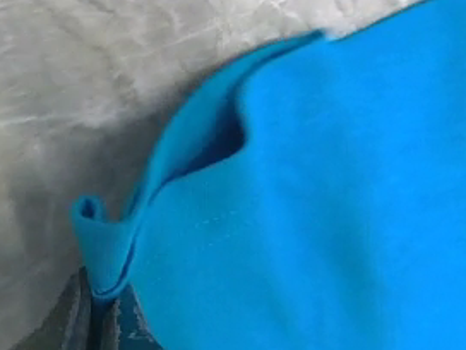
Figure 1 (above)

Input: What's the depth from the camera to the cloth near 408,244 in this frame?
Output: 23.1 cm
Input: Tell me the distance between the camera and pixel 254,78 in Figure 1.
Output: 18.7 cm
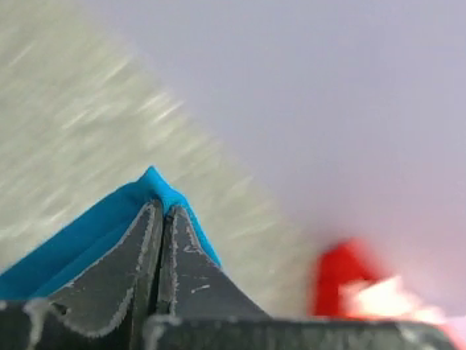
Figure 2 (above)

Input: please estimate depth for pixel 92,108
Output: 67.7 cm
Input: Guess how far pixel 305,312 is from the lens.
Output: 92.5 cm
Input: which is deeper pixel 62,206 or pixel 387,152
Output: pixel 387,152
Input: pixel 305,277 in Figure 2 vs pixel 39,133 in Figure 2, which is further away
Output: pixel 305,277 in Figure 2
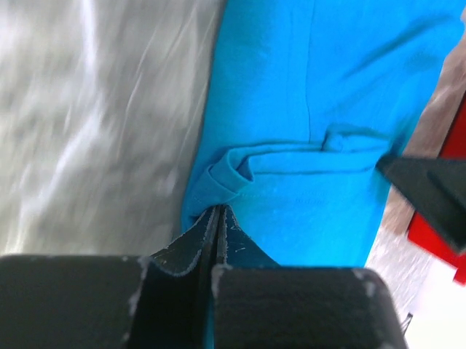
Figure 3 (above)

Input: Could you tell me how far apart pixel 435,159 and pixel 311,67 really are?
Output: 11.4 cm
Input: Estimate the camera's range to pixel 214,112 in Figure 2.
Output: 76.6 cm
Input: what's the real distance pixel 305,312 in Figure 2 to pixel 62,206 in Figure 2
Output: 50.9 cm
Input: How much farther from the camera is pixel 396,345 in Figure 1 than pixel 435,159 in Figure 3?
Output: 4.8 cm
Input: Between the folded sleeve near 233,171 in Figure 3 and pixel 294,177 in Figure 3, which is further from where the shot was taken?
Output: pixel 294,177 in Figure 3
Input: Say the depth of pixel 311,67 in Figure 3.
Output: 15.5 cm
